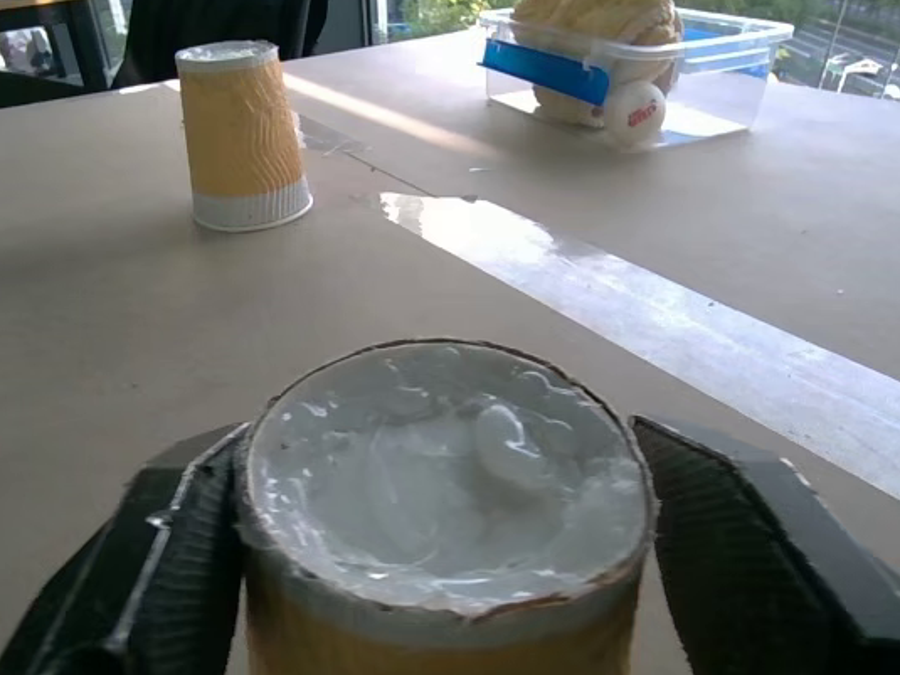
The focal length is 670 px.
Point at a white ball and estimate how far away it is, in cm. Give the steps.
Position in the image: (633, 106)
Edges: (635, 81), (635, 143)
Apparent size = 143 - 81 = 62 px
True size ~ 3.9 cm
Depth = focal length * true size / apparent size = 670 * 3.9 / 62 = 42.1 cm
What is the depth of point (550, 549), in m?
0.075
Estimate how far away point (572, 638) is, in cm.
6.9
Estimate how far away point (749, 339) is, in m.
0.247
